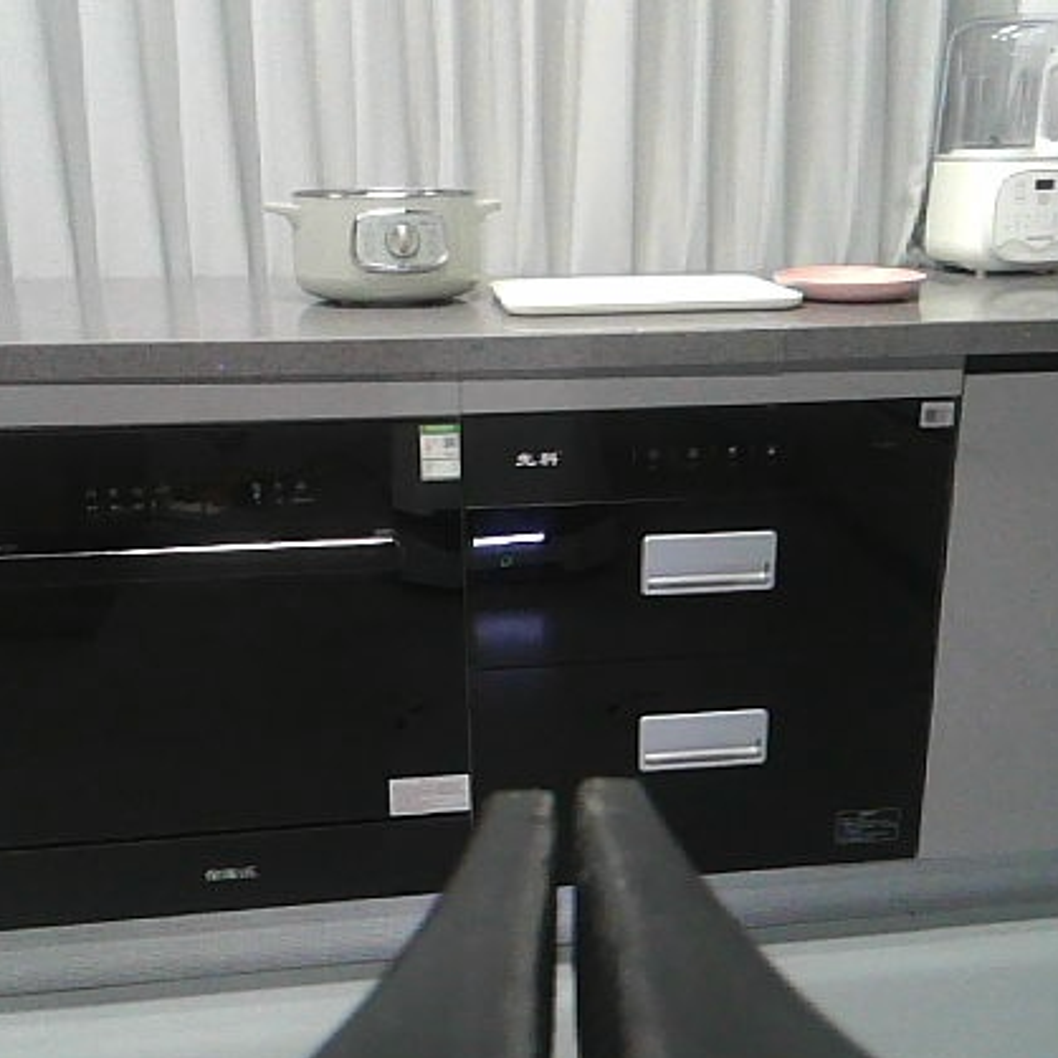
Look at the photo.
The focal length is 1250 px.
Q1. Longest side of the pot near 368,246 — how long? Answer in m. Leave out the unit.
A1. 0.2

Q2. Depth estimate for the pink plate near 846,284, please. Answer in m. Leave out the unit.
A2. 1.6

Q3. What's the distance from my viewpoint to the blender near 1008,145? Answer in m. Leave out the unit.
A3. 1.9

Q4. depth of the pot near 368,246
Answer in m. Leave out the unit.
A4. 1.5

